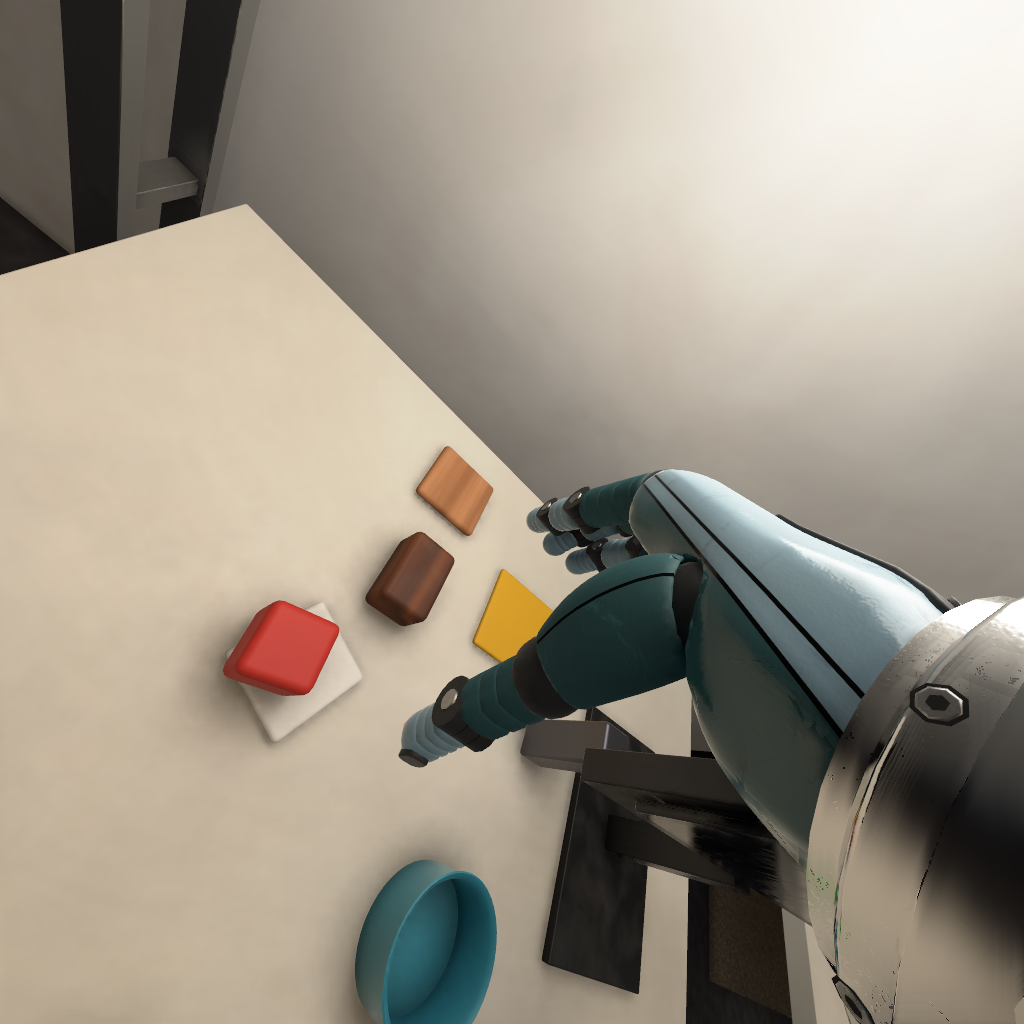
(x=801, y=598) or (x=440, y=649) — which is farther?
(x=440, y=649)

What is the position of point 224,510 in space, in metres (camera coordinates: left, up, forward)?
(0.268, 0.001, 0.376)

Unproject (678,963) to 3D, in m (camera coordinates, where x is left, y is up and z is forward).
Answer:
(-0.241, -0.655, 0.584)

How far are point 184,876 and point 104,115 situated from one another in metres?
0.78

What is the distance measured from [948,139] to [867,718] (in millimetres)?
756

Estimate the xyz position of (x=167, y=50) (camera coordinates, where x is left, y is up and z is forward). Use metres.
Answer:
(0.531, 0.711, 0.621)

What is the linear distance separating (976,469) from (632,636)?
0.99 metres

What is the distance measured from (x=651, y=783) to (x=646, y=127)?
0.73 metres

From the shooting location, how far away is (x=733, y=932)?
1716 mm

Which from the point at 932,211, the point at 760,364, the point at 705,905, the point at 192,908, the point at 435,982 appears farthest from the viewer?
the point at 705,905

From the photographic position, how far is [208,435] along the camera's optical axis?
38.7cm

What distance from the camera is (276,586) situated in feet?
1.26

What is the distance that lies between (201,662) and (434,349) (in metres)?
0.70

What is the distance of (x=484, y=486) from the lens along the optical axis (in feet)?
1.98

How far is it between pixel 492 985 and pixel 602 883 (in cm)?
18.1

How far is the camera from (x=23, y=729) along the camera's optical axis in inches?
10.25

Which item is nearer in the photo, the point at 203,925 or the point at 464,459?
the point at 203,925

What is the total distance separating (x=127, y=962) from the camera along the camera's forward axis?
0.851 feet

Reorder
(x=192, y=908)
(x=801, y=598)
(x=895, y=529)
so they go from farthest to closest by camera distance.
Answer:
1. (x=895, y=529)
2. (x=192, y=908)
3. (x=801, y=598)

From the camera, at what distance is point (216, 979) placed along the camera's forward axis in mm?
282

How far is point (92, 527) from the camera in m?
0.31

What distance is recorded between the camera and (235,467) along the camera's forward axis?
39.4 cm

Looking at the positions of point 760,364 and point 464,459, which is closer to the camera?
point 464,459
